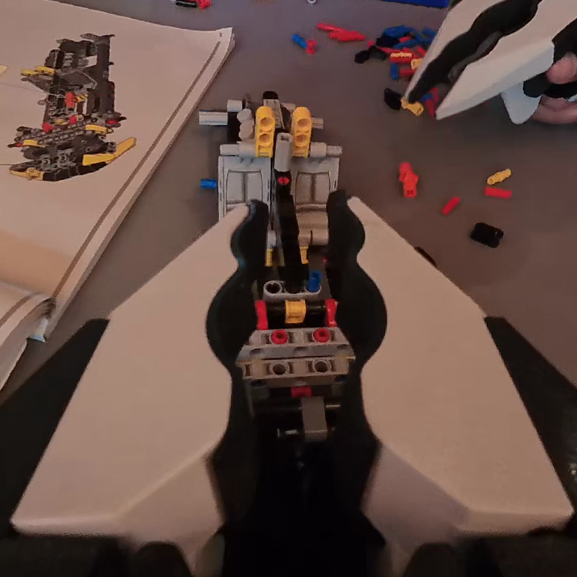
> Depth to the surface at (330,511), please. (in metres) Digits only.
0.180
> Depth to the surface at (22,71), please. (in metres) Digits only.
0.335
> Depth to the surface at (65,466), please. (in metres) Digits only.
0.071
